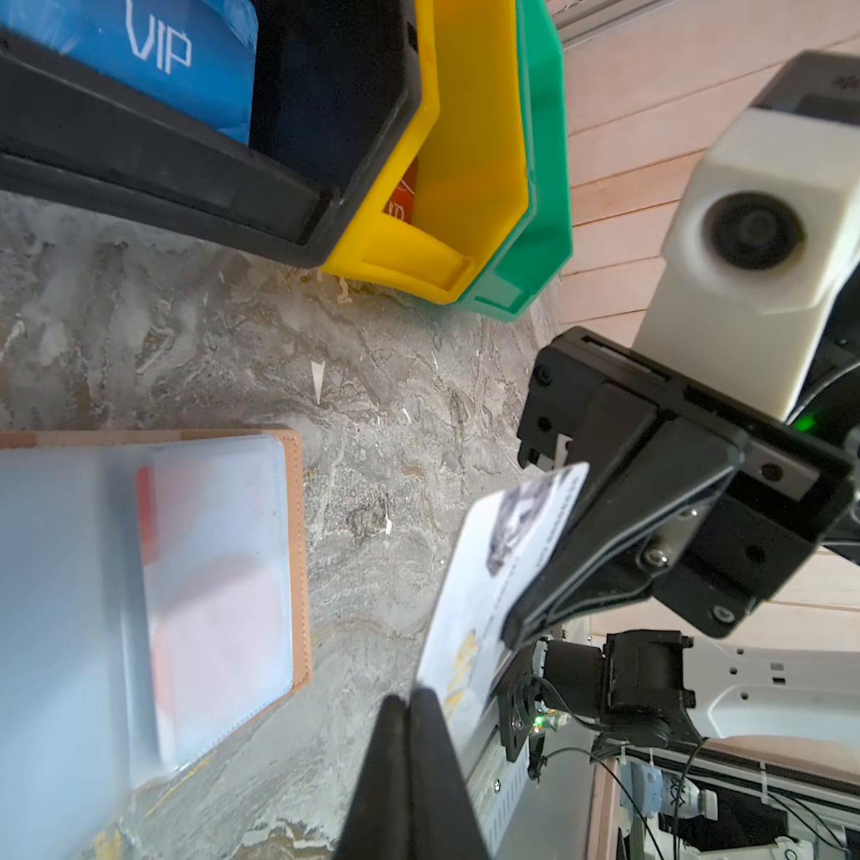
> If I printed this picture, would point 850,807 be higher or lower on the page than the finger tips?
lower
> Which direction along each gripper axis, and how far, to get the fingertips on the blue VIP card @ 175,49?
0.071 metres to the left / 0.121 metres up / 0.118 metres forward
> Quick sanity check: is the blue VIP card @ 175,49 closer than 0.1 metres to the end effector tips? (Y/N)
N
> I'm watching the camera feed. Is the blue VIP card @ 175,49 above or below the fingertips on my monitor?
above
